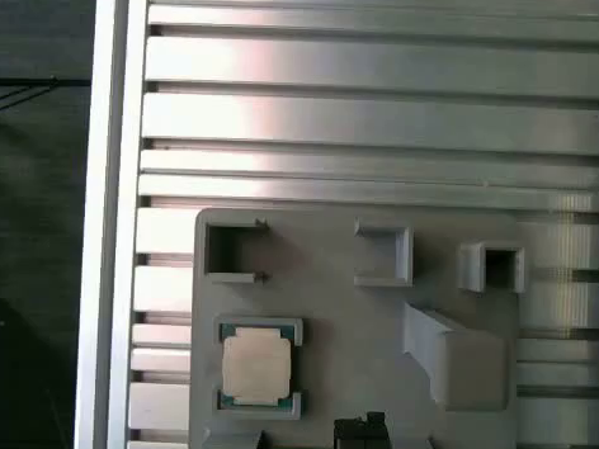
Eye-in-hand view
At what distance from the camera does the cpu at (255, 365) appear? Reply in plain English. That's 320 millimeters.
Please tell me the depth of the grey moulded fixture plate at (347, 301) as seen from the camera. Reply in plain English. 333 millimeters from the camera.
From this vantage point, how far off is the spot at pixel (190, 90)? Reply in plain English. I'd say 359 millimeters.
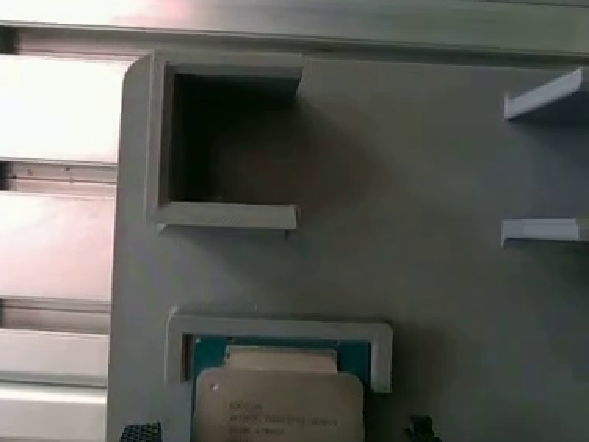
At what distance from the camera does the spot at pixel (467, 312) appear? Reply in plain English. That's 178 millimeters.
Please tell me the depth of the spot at pixel (426, 135) as seen from the camera. Reply in plain English. 177 millimeters from the camera.
From this vantage point, how far off is the spot at pixel (298, 384)? Reply in plain English. I'd say 159 millimeters.
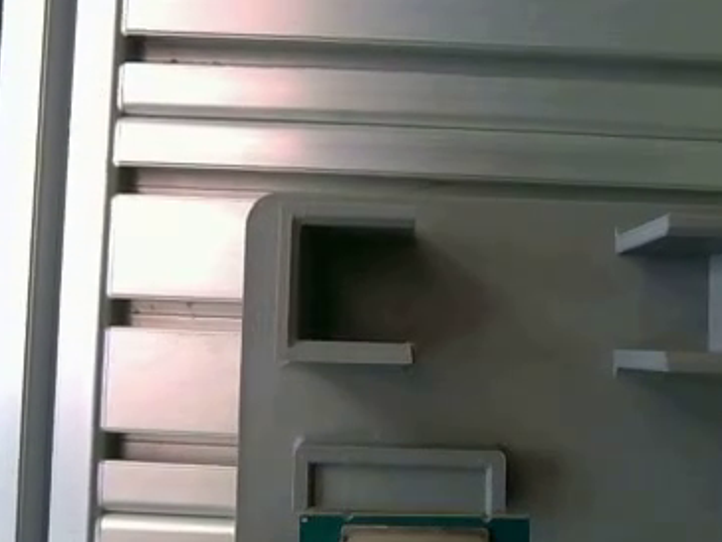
At what distance from the camera does the spot at pixel (391, 263) appear? Reply in plain English. That's 228 millimeters.
Please tell me the depth of the spot at pixel (242, 449) as seen from the camera. Reply in plain English. 224 millimeters from the camera.
From this vantage point, how far off is the spot at pixel (619, 489)? Reply in plain English. I'd say 223 millimeters.
